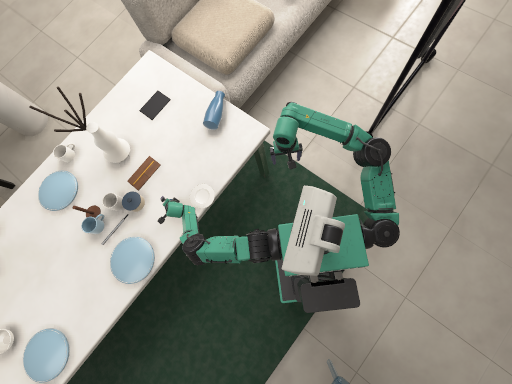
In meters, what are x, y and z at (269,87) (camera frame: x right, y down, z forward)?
(0.123, -0.951, 2.638)

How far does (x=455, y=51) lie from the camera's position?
2.53 m

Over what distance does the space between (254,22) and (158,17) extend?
0.67 m

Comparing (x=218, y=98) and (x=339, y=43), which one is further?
(x=339, y=43)

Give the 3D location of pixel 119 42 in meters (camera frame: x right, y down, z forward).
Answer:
(-1.400, -1.533, 2.972)

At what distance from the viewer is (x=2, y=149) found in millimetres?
2785

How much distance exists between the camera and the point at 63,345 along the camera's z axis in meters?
1.49

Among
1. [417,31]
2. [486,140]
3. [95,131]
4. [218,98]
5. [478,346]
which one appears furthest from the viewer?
[417,31]

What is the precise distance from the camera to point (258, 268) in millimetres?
2209

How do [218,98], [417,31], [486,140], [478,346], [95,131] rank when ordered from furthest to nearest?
[417,31]
[486,140]
[478,346]
[218,98]
[95,131]

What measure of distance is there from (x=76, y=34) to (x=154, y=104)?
209.0 cm

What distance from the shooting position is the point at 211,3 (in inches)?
85.39

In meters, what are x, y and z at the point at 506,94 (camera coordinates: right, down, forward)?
(2.052, -0.799, 2.373)

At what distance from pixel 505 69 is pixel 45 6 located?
4625mm

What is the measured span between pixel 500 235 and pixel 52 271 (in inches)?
116.31

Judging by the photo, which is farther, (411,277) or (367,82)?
(367,82)

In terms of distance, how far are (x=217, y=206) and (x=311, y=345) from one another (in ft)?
4.08

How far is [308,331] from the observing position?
6.814 feet

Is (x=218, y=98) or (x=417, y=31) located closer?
(x=218, y=98)

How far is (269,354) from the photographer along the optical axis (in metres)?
2.05

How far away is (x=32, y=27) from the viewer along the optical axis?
3164 millimetres

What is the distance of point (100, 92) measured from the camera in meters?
2.83

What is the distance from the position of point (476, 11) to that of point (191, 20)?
2.53 metres
